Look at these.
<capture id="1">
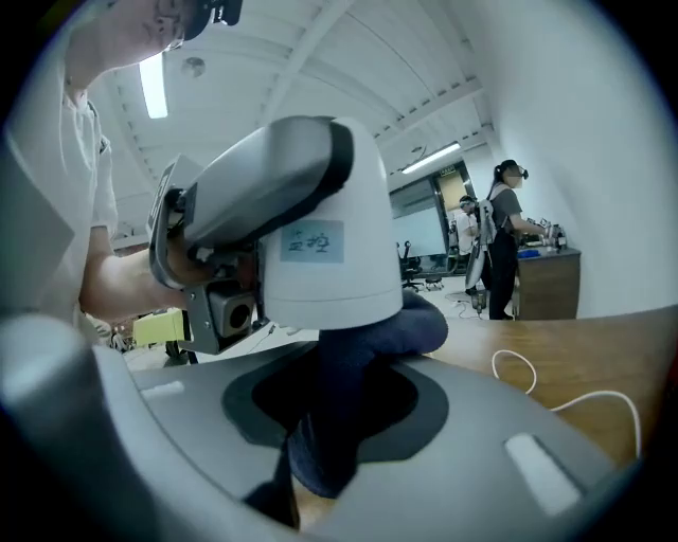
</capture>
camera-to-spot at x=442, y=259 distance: 11.9 ft.
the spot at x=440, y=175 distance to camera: 10.5 ft.
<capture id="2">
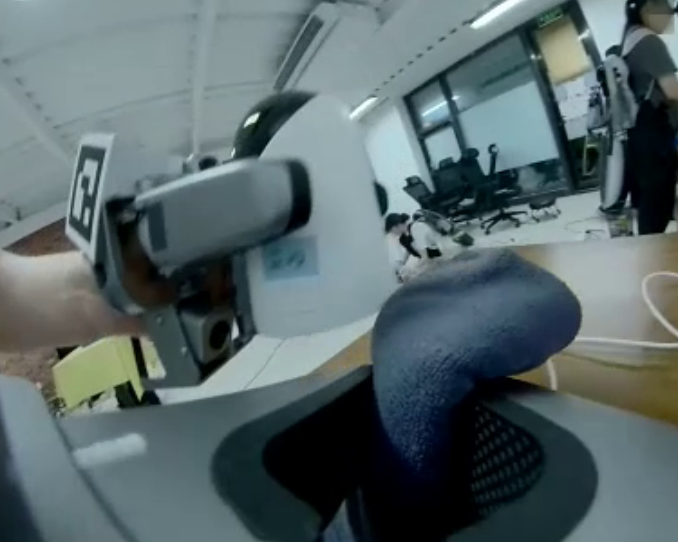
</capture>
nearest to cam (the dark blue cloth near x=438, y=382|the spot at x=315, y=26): The dark blue cloth near x=438, y=382.
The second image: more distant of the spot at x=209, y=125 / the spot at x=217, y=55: The spot at x=209, y=125.
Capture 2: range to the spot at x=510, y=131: 10.6 ft.
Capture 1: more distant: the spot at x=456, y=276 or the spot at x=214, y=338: The spot at x=456, y=276.
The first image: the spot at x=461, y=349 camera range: 0.9 ft.
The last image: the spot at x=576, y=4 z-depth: 5.0 ft.
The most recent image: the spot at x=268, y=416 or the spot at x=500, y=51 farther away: The spot at x=500, y=51.
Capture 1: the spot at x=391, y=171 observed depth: 11.5 ft.
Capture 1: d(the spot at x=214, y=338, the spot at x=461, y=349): 1.4 ft.
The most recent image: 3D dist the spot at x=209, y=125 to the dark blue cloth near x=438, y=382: 15.9 ft.
